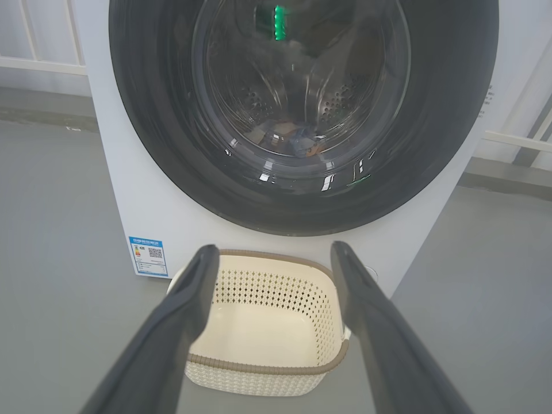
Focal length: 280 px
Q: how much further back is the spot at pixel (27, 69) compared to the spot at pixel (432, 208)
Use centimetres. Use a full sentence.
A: Relative to the spot at pixel (432, 208), the spot at pixel (27, 69) is further back by 53 cm.
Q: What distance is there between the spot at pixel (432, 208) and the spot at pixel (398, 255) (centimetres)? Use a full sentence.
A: The estimated distance from the spot at pixel (398, 255) to the spot at pixel (432, 208) is 12 cm.
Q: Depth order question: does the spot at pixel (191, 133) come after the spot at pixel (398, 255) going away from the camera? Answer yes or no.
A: no
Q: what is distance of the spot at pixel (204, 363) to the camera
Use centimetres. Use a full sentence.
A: The camera depth at the spot at pixel (204, 363) is 37 cm.
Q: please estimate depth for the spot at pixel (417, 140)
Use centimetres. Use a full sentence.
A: The spot at pixel (417, 140) appears at a camera distance of 38 cm.
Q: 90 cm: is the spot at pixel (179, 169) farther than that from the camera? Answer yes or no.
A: no
